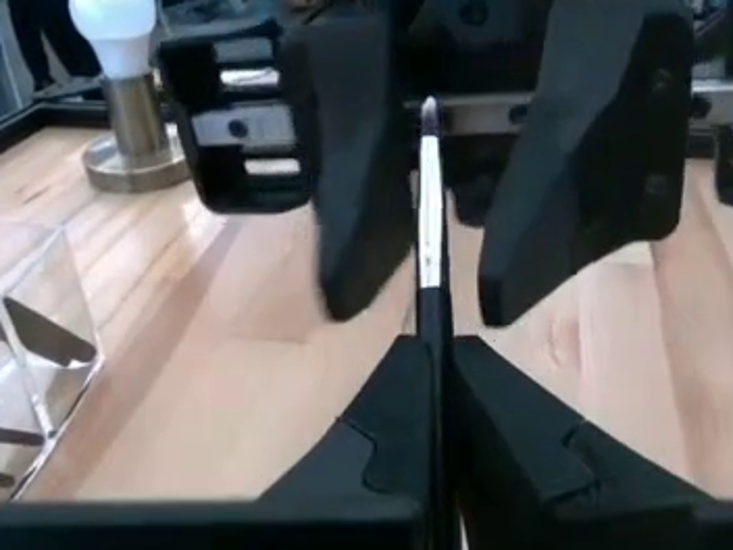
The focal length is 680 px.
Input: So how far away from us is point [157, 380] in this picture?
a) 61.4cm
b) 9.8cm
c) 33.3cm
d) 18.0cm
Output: c) 33.3cm
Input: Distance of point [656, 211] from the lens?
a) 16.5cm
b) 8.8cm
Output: a) 16.5cm
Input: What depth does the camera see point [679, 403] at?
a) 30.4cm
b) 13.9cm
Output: a) 30.4cm
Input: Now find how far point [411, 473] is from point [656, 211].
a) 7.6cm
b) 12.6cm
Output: b) 12.6cm
